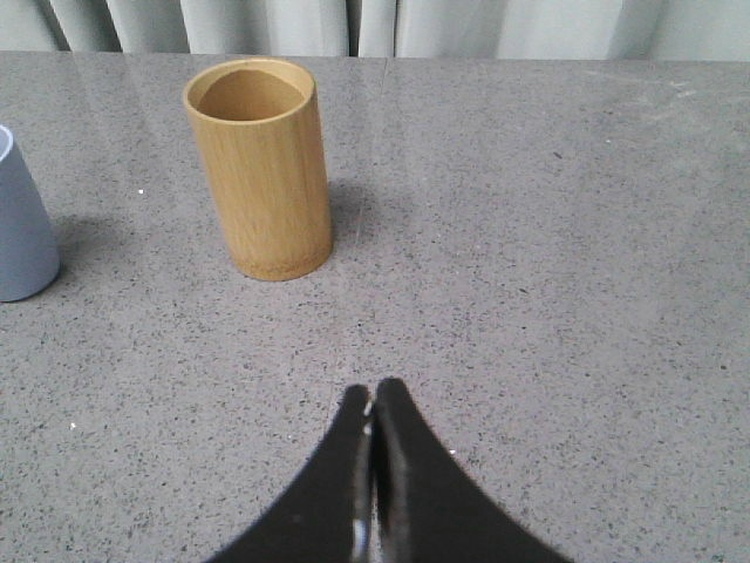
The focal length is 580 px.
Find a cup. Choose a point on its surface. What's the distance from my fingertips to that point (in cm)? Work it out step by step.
Where the fingertips would meet: pixel (385, 426), depth: about 11.7 cm
Cup: pixel (251, 108), depth: about 39.5 cm
Forward = object depth - fingertip depth = 39.5 - 11.7 = 27.8 cm
Right of the fingertips: about -8.5 cm
Down from the fingertips: about -14.1 cm
Total distance = sqrt(forward^2 + right^2 + down^2) = sqrt(27.8^2 + (-8.5)^2 + (-14.1)^2) = 32.3 cm
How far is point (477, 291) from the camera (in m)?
0.40
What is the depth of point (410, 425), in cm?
9.4
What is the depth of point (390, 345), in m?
0.37
